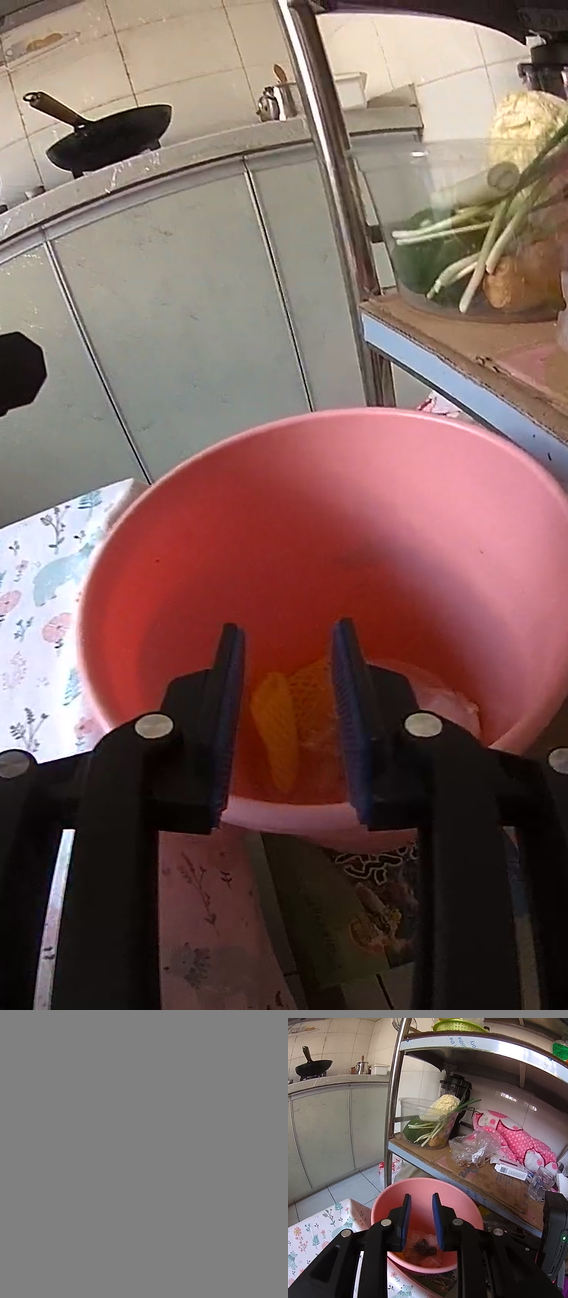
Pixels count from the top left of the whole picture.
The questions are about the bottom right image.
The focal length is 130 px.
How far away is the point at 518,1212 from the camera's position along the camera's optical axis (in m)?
0.270

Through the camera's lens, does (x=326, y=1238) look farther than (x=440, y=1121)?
No

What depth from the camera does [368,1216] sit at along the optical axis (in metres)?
0.292

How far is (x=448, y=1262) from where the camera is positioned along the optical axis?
244 mm

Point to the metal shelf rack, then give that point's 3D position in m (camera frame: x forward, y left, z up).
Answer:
(476, 1196), at (0.351, -0.139, -0.110)

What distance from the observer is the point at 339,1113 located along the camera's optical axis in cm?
67.0

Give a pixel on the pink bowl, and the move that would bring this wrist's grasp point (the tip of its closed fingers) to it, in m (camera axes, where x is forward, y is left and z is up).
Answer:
[423,1190], offset (0.205, 0.005, -0.042)

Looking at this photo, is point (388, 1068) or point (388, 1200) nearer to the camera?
point (388, 1200)

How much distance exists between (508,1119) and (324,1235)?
0.745m

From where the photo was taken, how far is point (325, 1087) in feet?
1.677

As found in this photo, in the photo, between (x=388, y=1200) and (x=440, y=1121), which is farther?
(x=440, y=1121)

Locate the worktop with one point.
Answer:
(305, 1233)

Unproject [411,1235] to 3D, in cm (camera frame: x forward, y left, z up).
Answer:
(35.5, 5.0, -23.8)

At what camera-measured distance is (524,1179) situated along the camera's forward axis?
1.243 ft

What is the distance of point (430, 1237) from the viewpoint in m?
0.367

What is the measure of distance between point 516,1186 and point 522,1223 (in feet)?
0.433

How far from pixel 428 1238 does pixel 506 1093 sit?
0.701 meters

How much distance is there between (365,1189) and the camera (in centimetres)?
89.3

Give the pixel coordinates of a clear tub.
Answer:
(423,1121)

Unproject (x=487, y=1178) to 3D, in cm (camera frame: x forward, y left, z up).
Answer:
(36.8, -18.0, -6.1)

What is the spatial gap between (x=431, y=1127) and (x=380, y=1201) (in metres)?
0.289
